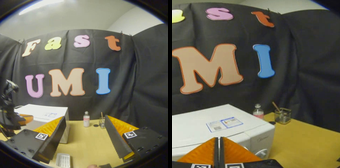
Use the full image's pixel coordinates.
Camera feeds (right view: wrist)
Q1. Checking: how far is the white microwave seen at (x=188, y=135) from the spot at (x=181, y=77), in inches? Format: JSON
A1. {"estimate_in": 14.8}

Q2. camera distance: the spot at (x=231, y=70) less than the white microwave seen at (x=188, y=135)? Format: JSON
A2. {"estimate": false}

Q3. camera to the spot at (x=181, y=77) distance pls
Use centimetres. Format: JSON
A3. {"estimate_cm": 45.6}

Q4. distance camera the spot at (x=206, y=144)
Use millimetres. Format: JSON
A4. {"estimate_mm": 100}

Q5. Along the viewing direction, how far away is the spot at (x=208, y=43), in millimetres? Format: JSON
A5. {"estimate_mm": 522}

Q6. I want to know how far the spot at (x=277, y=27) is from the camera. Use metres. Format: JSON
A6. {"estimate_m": 0.755}

